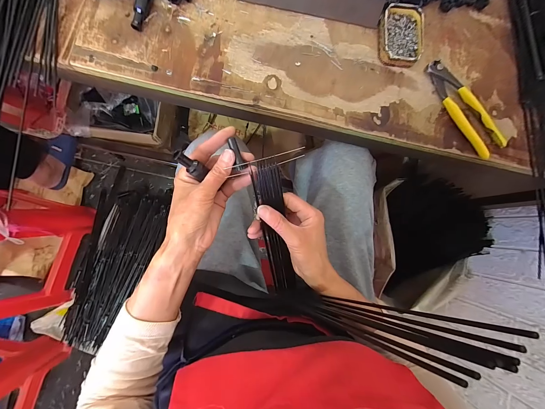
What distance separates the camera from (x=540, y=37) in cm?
35.5

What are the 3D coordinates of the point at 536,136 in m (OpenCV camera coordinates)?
(0.391, -0.101, 0.356)

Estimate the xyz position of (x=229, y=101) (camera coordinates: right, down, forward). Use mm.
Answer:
(-62, -149, 346)

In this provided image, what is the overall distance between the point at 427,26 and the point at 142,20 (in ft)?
1.41

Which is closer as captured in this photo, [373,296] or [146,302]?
[146,302]

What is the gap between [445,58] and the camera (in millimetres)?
378

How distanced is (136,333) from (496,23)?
0.70 meters

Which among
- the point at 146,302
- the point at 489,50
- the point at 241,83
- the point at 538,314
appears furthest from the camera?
the point at 538,314

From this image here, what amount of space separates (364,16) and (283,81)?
0.16m

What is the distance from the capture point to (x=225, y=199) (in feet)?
1.04

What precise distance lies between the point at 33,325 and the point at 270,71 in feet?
4.05

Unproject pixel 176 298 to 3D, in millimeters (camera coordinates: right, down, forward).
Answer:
(-120, 118, 300)

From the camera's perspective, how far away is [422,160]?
0.88 m

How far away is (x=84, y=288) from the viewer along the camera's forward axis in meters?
0.89

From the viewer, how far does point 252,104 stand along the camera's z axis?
0.35 metres

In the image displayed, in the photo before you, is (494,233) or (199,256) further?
(494,233)

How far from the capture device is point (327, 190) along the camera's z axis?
41.3 cm

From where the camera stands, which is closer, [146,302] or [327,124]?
[146,302]

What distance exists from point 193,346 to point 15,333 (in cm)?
101.4

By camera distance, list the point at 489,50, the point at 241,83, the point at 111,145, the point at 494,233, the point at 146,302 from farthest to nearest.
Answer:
the point at 111,145 > the point at 494,233 > the point at 489,50 > the point at 241,83 > the point at 146,302

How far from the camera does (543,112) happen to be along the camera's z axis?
35.4cm

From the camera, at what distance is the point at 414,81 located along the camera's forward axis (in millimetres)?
370

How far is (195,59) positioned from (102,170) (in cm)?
90.2
